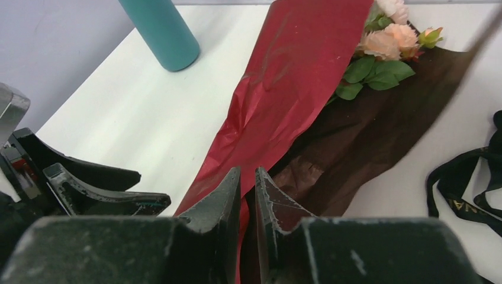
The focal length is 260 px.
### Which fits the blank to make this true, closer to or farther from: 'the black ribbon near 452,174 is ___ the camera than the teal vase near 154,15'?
closer to

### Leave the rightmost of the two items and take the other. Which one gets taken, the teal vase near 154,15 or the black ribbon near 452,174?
the teal vase

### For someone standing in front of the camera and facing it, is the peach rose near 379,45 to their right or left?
left

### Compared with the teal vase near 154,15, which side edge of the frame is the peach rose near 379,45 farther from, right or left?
left

